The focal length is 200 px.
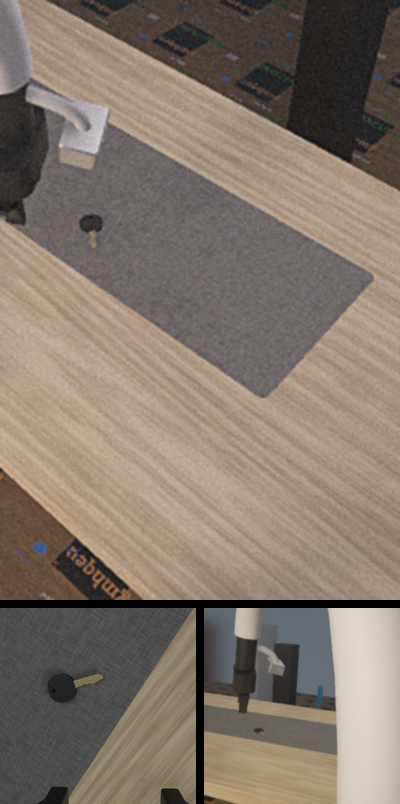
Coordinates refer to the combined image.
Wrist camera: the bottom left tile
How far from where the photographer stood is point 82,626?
0.181 meters

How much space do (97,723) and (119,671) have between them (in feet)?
0.177

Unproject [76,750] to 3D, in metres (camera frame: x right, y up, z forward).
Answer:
(-0.022, -0.045, 0.207)

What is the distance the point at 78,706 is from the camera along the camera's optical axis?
19.7 centimetres

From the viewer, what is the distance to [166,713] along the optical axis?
180 mm

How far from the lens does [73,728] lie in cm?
20.3

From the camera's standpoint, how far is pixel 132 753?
195 mm

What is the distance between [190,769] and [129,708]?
0.083 meters

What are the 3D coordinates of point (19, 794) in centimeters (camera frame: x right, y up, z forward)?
(-8.9, -10.1, 23.4)

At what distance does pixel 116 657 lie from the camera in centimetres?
17.9

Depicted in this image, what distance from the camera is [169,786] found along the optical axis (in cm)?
19.3

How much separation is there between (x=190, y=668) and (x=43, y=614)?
0.141m

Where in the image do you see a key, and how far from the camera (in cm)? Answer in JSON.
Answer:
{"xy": [68, 686], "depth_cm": 19.1}

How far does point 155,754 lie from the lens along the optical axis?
190mm
